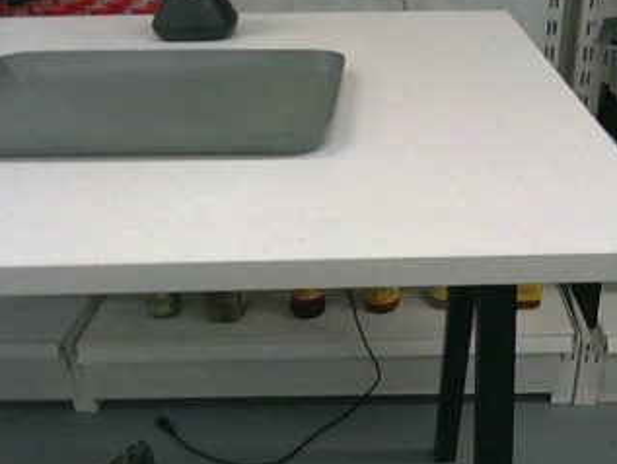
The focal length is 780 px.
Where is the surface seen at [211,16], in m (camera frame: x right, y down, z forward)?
(-0.111, -0.251, 0.951)

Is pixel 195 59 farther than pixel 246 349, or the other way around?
pixel 246 349

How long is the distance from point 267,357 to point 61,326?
393mm

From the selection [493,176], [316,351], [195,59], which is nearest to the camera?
[493,176]

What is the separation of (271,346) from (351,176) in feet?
2.820

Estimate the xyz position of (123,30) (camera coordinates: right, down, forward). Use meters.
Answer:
(-0.231, -0.254, 1.041)

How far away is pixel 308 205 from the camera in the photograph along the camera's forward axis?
53.7 centimetres

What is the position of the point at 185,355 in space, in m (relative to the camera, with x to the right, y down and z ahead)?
(-0.217, 0.223, 1.424)

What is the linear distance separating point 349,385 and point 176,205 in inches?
37.06

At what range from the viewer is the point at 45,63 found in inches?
33.24

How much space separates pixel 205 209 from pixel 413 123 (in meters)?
0.224

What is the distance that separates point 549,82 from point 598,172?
0.755ft

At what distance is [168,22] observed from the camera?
3.131ft

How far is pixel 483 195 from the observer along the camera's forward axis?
0.541 metres

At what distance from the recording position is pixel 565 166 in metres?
0.582

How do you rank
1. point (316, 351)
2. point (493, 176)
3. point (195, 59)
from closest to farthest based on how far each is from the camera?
1. point (493, 176)
2. point (195, 59)
3. point (316, 351)

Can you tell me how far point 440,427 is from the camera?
127.1cm

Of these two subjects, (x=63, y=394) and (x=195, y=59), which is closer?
(x=195, y=59)

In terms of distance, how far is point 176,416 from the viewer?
4.911 feet

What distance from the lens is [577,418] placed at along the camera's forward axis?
139.9cm

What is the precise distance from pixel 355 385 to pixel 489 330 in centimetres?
77.2

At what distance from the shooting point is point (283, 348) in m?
1.398
